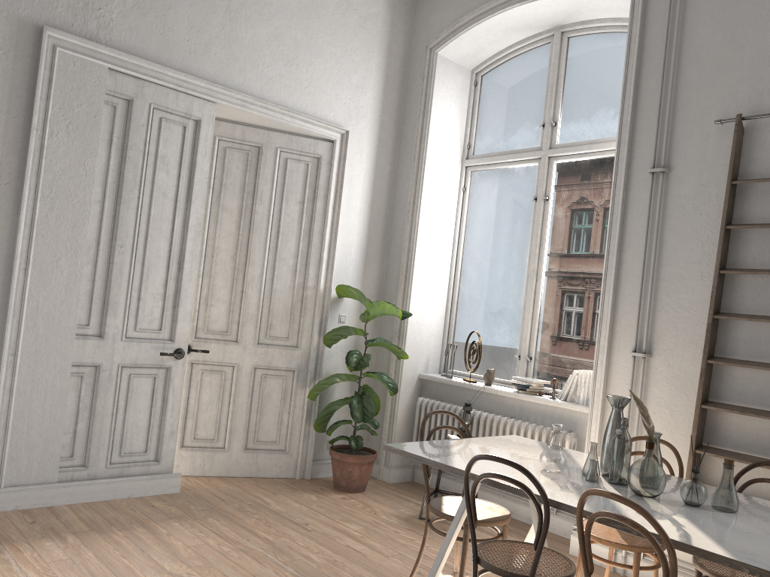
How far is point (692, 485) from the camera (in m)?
2.751
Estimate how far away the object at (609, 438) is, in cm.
321.2
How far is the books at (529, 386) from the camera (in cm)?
516.2
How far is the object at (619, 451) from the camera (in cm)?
306.2
